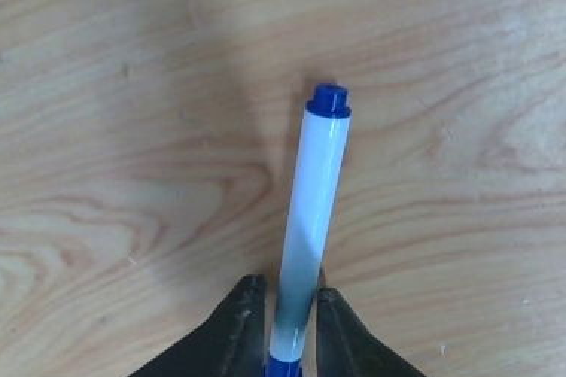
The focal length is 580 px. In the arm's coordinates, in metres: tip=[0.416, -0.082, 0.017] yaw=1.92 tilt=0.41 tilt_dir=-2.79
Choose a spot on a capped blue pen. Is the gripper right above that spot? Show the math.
Capped blue pen: pixel (307, 204)
Going straight down, the gripper lands at: (287, 292)
Offset right in the picture ≈ 0.004 m
Offset up in the picture ≈ 0.027 m
Picture right, in the arm's axes = (cos(yaw), sin(yaw)) = (cos(1.92), sin(1.92)) = (-0.342, 0.940)
Picture up, in the arm's axes = (-sin(yaw), cos(yaw)) = (-0.940, -0.342)
Move = offset right × picture right + offset up × picture up = 0.004 × (-0.342, 0.940) + 0.027 × (-0.940, -0.342) = (-0.027, -0.005) m
New position = tip + move = (0.416, -0.082) + (-0.027, -0.005) = (0.389, -0.087) m
Distance to move = √((-0.027)² + (-0.005)²) = 0.027 m
Lined up (within 0.02 m)? 0.027 ≥ 0.02, so no
